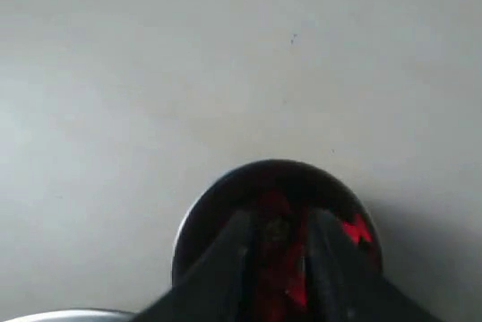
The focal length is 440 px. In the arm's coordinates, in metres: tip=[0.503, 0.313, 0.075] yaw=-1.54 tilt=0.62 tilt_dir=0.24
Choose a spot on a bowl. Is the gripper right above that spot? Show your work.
Bowl: at (303, 182)
Spot straight below the gripper: (309, 237)
Offset right in the image: about 0.003 m
Offset up in the image: about 0.019 m
Image right, in the arm's axes = (cos(yaw), sin(yaw)) = (cos(-1.54), sin(-1.54)) = (0.031, -1.000)
Image up, in the arm's axes = (-sin(yaw), cos(yaw)) = (1.000, 0.031)
Move = offset right * image right + offset up * image up = 0.003 * (0.031, -1.000) + 0.019 * (1.000, 0.031) = (0.019, -0.002) m
Target = tip + move = (0.503, 0.313) + (0.019, -0.002) = (0.522, 0.311) m
Distance to move = sqrt(0.019^2 + (-0.002)^2) = 0.019 m
Lined up (within 0.02 m)? 0.019 < 0.02, so yes
